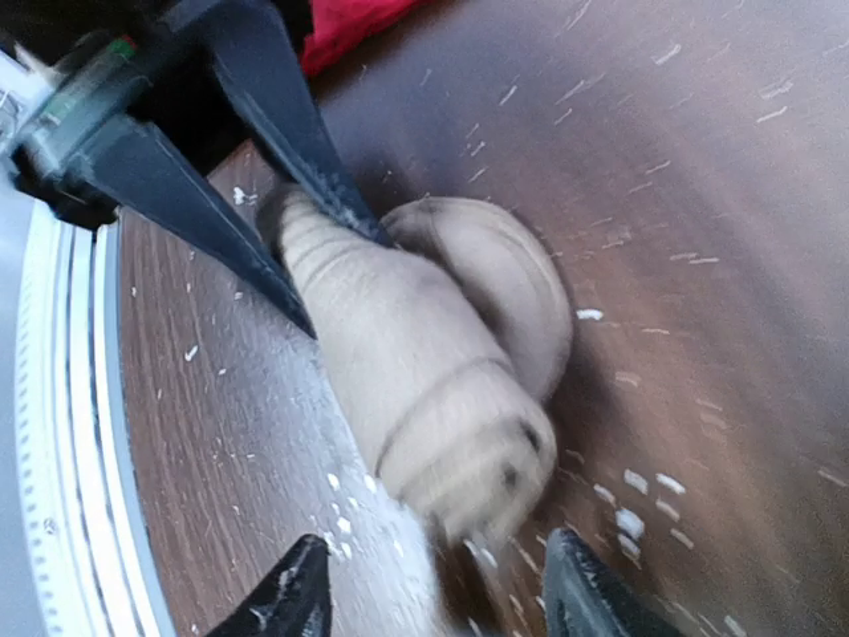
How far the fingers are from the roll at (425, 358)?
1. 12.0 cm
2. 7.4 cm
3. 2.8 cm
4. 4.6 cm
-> 4.
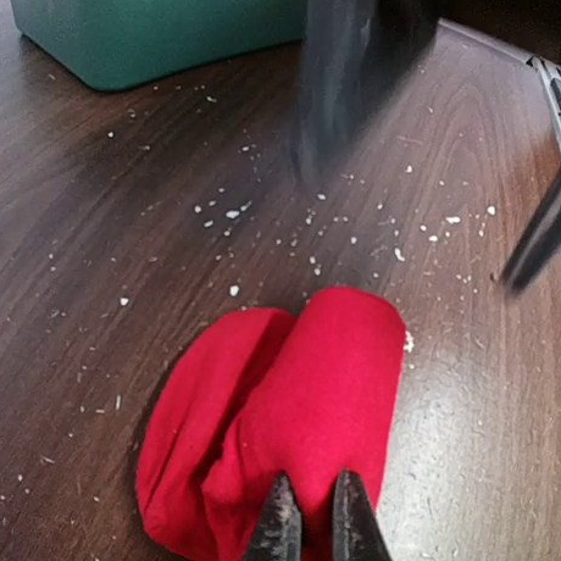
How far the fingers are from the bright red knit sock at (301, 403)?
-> 2.4 cm
